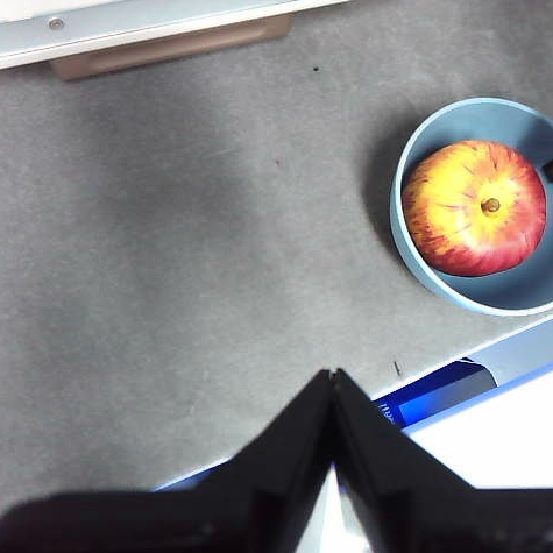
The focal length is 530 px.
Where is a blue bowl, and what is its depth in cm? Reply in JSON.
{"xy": [538, 284], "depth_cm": 29.3}
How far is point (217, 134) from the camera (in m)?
0.309
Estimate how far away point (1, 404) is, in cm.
25.8
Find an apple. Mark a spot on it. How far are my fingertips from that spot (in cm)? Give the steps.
Where the fingertips would meet: pixel (335, 406), depth ≈ 12.3 cm
Apple: pixel (474, 197), depth ≈ 27.0 cm
Ahead = object depth − fingertip depth = 27.0 − 12.3 = 14.7 cm
Right of the fingertips ≈ 7.2 cm
Down from the fingertips ≈ -7.1 cm
Straight-line distance = √(ahead² + right² + down²) = √(14.7² + 7.2² + (-7.1)²) = 17.8 cm
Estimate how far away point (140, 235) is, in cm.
28.8
